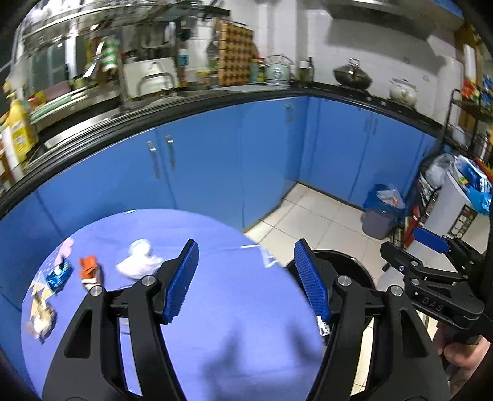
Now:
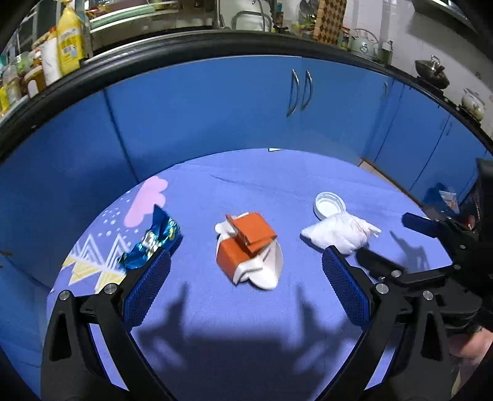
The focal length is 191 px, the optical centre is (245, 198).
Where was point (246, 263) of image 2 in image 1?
[86, 279]
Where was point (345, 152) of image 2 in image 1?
[257, 183]
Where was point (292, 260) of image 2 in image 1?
[112, 281]
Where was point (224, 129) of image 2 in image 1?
[106, 200]
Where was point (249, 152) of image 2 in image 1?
[114, 217]
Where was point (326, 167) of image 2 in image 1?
[158, 218]
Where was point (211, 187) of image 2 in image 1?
[89, 242]
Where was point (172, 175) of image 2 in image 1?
[75, 237]
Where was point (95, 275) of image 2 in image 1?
[42, 289]
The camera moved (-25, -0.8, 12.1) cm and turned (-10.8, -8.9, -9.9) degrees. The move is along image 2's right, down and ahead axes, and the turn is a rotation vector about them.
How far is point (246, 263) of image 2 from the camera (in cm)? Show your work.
Match in image 1: (86, 279)
Lens distortion: too large to triangulate
Depth ≈ 15.3 cm
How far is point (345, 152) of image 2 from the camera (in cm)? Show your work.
Match in image 1: (257, 183)
Lens distortion: too large to triangulate
Depth ≈ 82.7 cm
